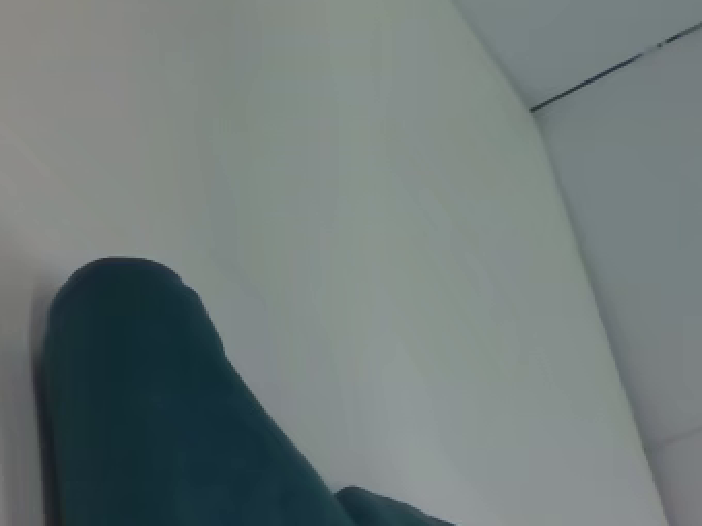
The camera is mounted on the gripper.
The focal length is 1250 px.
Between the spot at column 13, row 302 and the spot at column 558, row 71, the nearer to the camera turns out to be the spot at column 13, row 302.
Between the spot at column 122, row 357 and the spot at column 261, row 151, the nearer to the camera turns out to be the spot at column 122, row 357.
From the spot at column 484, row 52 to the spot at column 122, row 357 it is 87.4 cm.
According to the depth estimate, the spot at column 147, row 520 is 28.9 cm from the camera.
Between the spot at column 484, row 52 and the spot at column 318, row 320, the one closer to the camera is the spot at column 318, row 320.
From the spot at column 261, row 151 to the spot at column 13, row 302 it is 22.0 cm.
